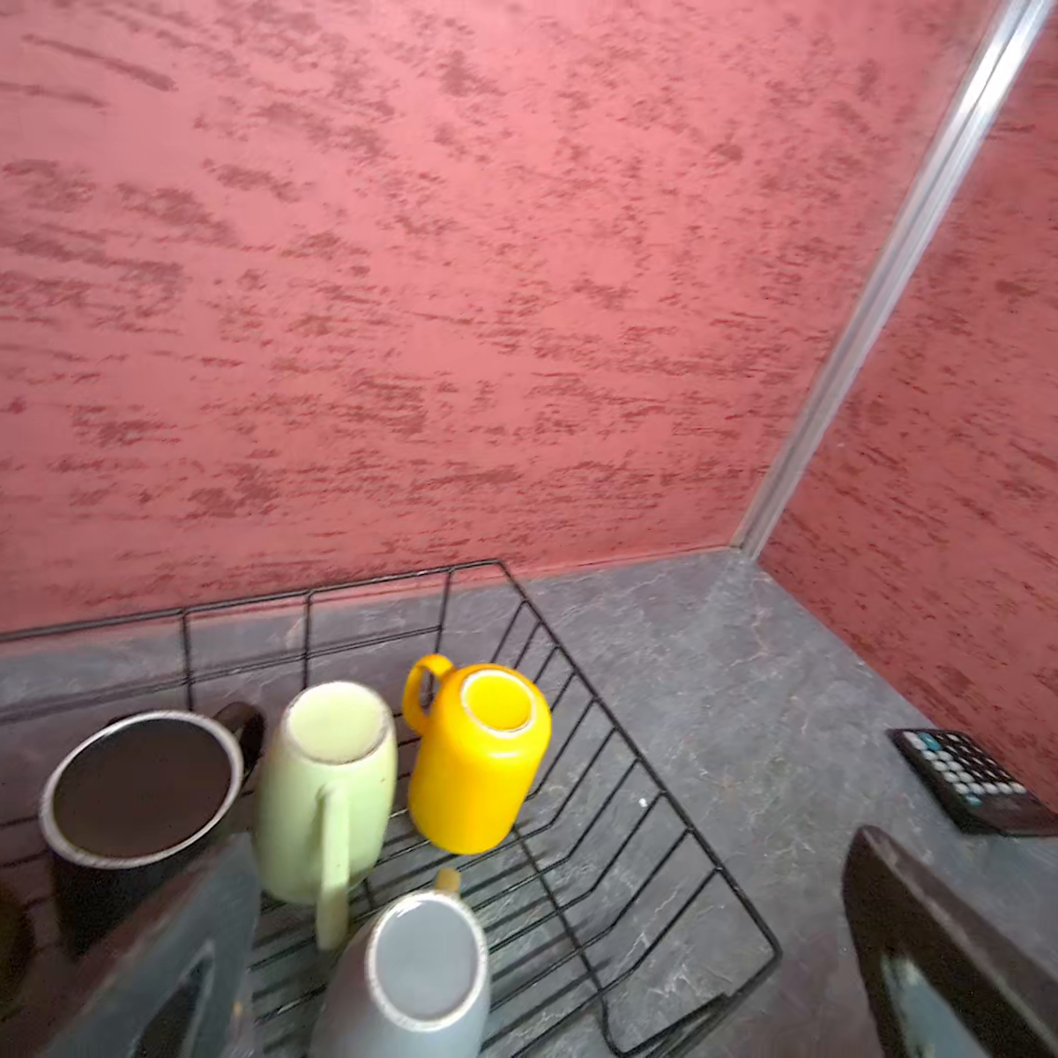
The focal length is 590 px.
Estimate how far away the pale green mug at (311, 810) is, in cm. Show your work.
Physical span ≈ 7.2 cm
Endpoints: (258, 800), (386, 826)
Span in the image = sqrt((386 - 258)^2 + (826 - 800)^2) = 131 px
Depth = focal length * physical span / span in the image = 590 * 7.2 / 131 = 32.4 cm
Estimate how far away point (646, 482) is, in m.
0.786
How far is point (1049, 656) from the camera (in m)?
0.695
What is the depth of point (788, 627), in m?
0.815
